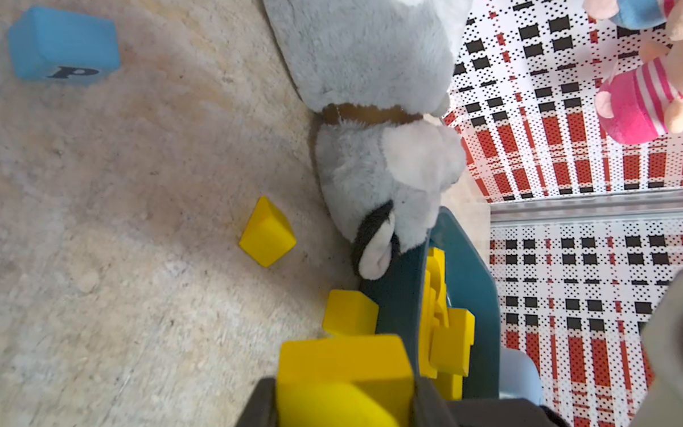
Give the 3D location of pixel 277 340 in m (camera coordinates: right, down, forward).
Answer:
(-0.042, 0.078, 0.263)

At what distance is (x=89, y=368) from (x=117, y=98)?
0.373ft

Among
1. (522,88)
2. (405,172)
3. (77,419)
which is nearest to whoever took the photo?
(77,419)

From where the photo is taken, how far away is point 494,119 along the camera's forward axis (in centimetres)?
62.8

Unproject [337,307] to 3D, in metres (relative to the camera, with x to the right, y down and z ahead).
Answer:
(-0.003, 0.066, 0.301)

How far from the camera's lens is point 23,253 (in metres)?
0.151

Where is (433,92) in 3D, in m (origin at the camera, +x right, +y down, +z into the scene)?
(0.066, -0.081, 0.265)

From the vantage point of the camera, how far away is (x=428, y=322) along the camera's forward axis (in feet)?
1.169

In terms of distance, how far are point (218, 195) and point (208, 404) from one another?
0.107 metres

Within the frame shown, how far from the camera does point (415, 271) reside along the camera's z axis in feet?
1.007

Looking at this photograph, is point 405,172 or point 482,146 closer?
point 405,172

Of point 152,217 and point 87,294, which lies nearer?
point 87,294

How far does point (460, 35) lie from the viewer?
269mm

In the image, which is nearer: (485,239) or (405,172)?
(405,172)

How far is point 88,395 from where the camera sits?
0.169 meters

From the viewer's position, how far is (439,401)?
0.287ft

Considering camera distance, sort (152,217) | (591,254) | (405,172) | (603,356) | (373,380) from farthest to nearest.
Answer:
(591,254)
(603,356)
(405,172)
(152,217)
(373,380)

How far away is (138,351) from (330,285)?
0.154 meters

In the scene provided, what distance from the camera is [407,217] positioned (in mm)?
259

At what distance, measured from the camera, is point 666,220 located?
69.2cm

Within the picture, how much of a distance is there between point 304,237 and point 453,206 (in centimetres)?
36.5

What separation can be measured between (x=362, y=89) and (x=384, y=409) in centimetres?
19.4

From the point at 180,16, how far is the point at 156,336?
0.533ft
